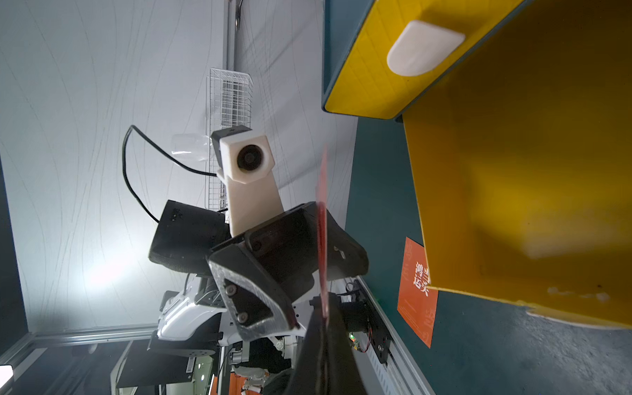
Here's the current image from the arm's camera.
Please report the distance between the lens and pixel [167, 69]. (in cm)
68.1 cm
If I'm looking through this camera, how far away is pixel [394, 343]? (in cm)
45.8 cm
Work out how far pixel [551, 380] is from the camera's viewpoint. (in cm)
22.3 cm
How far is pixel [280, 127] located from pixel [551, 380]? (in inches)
29.4 in
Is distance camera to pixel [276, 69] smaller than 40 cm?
no
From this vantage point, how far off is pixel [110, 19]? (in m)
0.635 m
